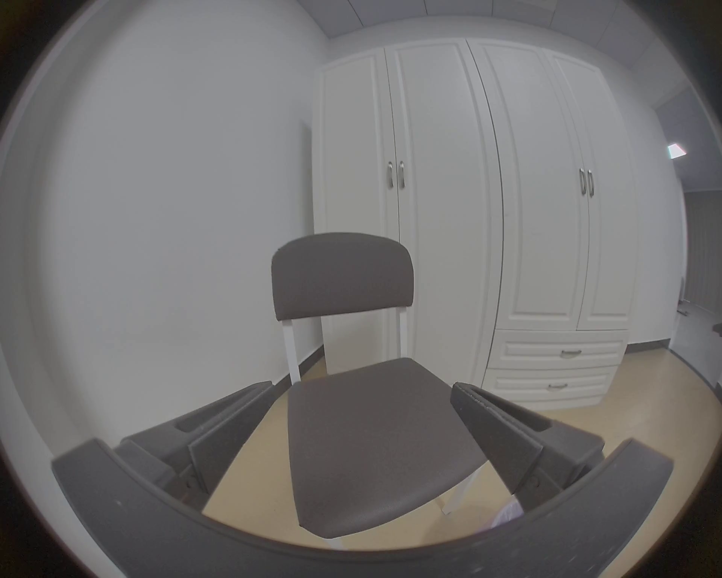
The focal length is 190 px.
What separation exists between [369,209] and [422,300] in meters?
0.432

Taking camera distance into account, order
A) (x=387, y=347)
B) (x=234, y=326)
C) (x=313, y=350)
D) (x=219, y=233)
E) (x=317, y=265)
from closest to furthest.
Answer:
1. (x=317, y=265)
2. (x=219, y=233)
3. (x=234, y=326)
4. (x=387, y=347)
5. (x=313, y=350)

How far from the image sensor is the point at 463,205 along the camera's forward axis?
0.640 m

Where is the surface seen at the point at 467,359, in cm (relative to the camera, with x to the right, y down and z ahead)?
(46.1, 30.4, 75.4)

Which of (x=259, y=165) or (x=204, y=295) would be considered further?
(x=259, y=165)

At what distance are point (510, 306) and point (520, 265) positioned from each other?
165mm

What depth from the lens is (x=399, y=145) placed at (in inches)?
26.18

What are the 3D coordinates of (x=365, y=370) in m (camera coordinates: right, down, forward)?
(0.012, 0.223, 0.516)

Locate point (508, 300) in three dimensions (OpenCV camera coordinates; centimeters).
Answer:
(57.6, 4.0, 64.7)

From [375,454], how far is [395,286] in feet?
1.304

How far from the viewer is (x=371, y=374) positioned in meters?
0.500

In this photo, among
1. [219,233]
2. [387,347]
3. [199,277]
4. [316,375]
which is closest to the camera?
[199,277]

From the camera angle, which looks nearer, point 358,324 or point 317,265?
point 317,265

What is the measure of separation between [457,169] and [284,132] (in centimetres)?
94.3

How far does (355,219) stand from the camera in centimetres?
80.2

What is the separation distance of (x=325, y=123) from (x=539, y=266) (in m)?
1.113

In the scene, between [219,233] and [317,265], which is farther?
[219,233]

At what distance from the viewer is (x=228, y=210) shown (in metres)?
0.664

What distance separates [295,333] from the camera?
1092 millimetres

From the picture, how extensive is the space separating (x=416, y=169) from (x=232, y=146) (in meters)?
0.777

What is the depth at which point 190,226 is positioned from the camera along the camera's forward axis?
52.5 centimetres

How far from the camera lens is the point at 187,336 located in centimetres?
53.1

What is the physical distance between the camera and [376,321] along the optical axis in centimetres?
86.8
